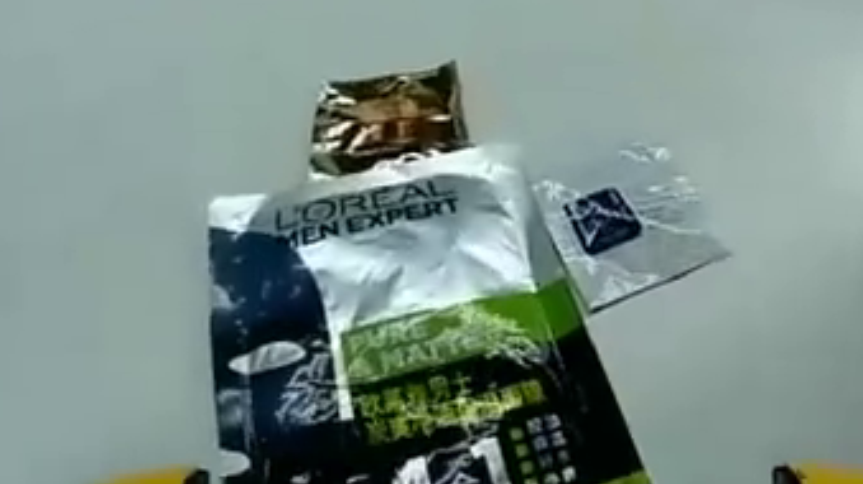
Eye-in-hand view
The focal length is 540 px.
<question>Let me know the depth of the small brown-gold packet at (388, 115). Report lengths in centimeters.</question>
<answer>22.0 cm</answer>
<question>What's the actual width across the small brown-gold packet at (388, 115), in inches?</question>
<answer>2.5 in</answer>
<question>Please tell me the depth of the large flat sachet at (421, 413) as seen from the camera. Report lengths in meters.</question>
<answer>0.148 m</answer>
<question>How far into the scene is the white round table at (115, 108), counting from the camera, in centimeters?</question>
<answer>22.8 cm</answer>
